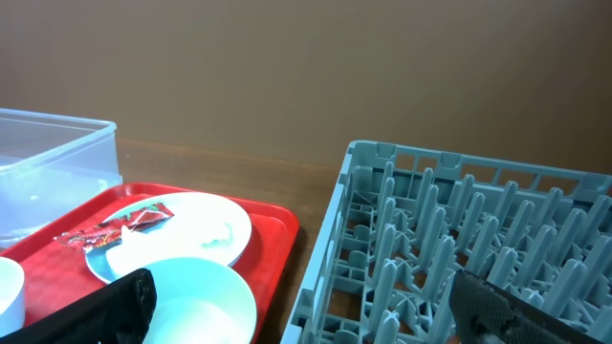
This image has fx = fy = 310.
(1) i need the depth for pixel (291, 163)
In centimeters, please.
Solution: 64.2 centimeters
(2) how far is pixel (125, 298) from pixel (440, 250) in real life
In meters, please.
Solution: 0.275 meters
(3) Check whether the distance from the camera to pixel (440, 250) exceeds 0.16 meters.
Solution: Yep
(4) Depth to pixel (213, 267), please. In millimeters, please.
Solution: 290 millimeters
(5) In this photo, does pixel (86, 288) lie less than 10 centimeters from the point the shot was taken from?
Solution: Nope
